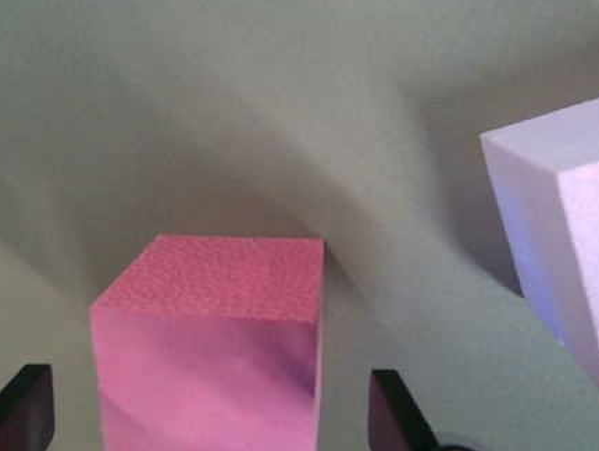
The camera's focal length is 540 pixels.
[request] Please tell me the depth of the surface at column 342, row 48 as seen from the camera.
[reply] 17.1 cm
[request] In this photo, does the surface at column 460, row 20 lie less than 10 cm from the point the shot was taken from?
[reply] no
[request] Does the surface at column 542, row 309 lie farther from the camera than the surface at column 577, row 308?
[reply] yes
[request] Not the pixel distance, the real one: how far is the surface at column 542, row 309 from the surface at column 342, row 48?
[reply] 10.0 cm
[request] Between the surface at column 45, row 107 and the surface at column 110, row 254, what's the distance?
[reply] 5.9 cm
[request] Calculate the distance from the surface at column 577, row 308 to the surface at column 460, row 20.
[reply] 8.9 cm
